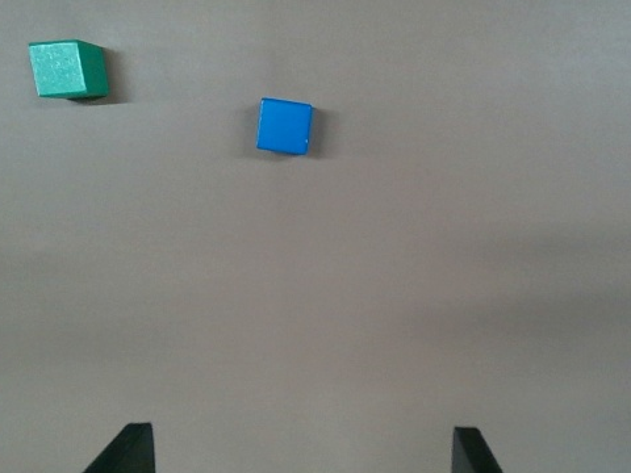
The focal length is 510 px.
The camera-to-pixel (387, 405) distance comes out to 621 mm.
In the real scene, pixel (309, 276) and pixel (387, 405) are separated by 192 mm, point to point.
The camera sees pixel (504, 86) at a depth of 536 mm.
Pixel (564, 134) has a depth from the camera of 543 mm.
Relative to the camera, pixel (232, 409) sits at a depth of 631 mm.
